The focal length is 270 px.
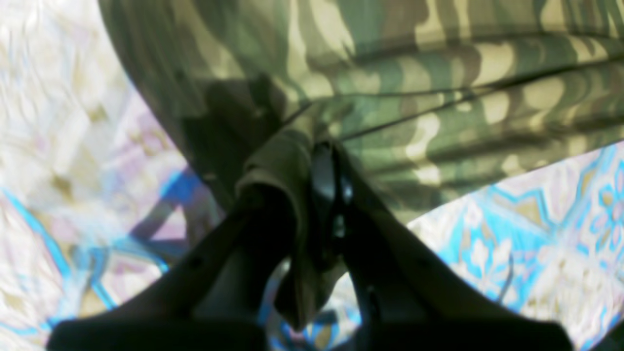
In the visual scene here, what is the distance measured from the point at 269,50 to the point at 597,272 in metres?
0.264

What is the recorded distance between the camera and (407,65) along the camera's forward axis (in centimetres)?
12.7

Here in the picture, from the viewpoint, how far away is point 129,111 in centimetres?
11.5

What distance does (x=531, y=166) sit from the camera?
0.152m

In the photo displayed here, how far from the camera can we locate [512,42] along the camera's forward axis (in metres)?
0.133

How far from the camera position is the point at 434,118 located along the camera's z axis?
0.452 ft

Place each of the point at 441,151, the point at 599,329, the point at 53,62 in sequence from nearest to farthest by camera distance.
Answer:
the point at 53,62 < the point at 441,151 < the point at 599,329

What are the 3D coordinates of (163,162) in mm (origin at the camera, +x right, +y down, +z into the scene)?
(-72, -8, 123)

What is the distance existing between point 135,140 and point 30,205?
0.191ft

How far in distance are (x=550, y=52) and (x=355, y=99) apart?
0.108m

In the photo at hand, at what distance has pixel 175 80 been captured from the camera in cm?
11.3

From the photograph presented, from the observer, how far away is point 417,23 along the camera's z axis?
0.123 metres

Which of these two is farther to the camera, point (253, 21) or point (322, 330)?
point (322, 330)

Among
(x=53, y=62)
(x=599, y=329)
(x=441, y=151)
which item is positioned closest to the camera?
(x=53, y=62)

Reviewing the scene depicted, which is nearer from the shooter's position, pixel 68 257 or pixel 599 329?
pixel 68 257

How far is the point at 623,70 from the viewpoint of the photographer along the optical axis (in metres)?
0.146

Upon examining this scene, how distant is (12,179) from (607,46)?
12.05 inches

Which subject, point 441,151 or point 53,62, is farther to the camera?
point 441,151

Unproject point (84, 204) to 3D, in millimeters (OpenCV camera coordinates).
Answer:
(-110, 12, 123)

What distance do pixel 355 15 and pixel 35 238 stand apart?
18.2 centimetres

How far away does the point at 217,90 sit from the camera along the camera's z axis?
0.381 feet

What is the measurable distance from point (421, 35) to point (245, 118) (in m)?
0.092

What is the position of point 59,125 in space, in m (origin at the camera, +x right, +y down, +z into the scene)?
(-0.111, -0.023, 0.112)
